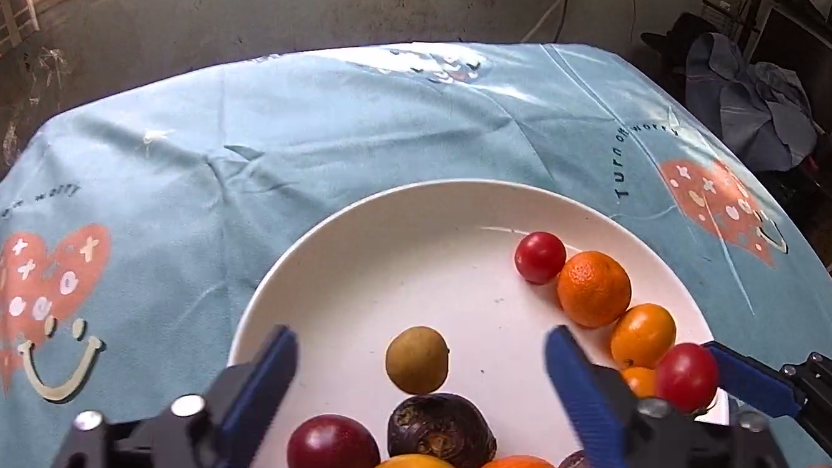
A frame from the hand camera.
Would `dist(the small red tomato @ [540, 257]) < dist(the brown-green fruit @ [417, 359])` evaluate to true, with dist measured from the camera? -> no
Rebuilding this photo as paper cutout layers, should the brown-green fruit @ [417, 359] be placed behind the small red tomato @ [540, 257]? -> no
